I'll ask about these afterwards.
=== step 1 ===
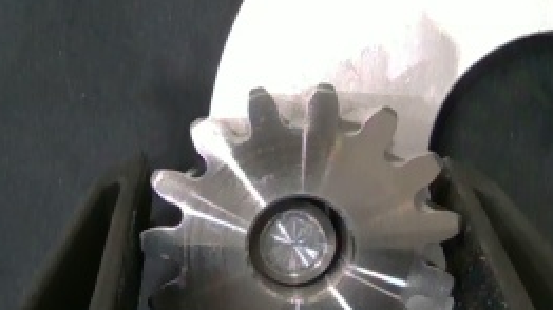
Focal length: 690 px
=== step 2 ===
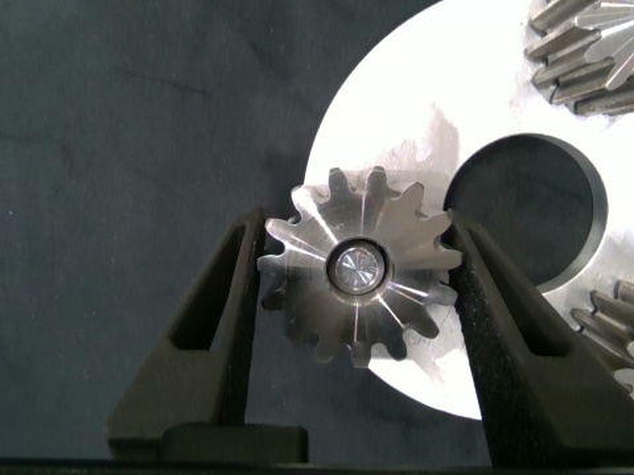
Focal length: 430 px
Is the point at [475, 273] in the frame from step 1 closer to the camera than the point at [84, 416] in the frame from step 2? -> yes
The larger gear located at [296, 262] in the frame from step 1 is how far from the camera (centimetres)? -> around 10.7 centimeters
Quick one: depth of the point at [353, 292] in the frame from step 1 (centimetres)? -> around 10.5 centimeters
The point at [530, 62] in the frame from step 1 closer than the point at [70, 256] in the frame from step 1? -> no
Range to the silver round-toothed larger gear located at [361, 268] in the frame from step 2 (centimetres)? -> around 10.7 centimeters
